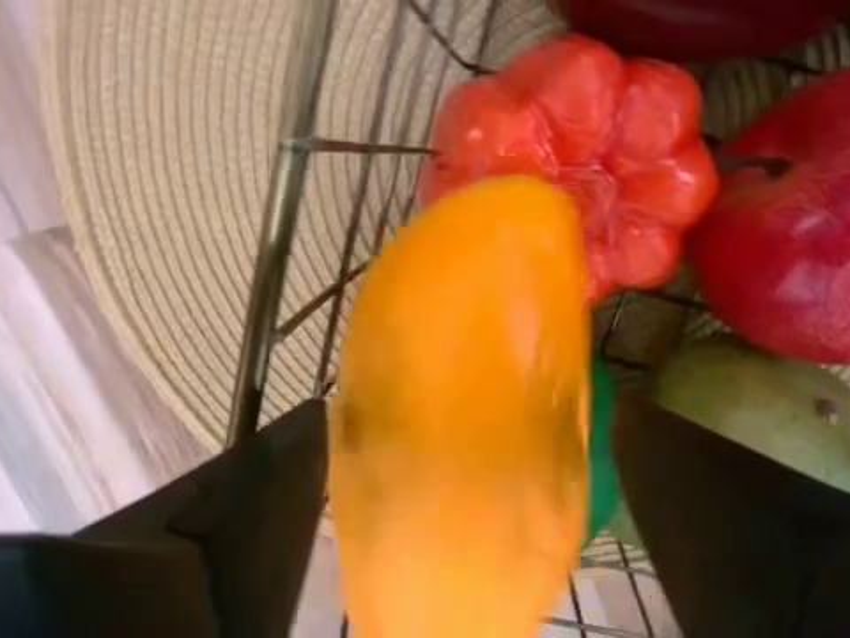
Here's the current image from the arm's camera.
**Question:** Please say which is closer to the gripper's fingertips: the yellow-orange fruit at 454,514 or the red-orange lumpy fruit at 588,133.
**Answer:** yellow-orange fruit

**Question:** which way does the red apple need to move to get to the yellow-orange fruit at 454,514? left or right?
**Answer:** left

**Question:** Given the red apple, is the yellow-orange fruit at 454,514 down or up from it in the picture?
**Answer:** down

